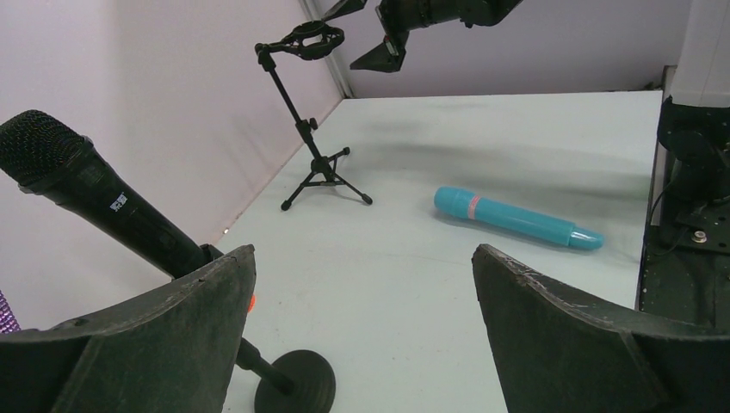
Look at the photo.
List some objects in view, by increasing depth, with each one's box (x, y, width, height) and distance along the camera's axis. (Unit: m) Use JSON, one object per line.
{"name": "black microphone", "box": [0, 110, 212, 169], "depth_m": 0.228}
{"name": "black microphone stand", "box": [201, 244, 135, 169], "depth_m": 0.470}
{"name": "teal marker", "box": [434, 187, 169, 63], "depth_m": 0.567}
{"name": "black tripod stand", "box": [256, 21, 117, 190], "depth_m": 0.726}

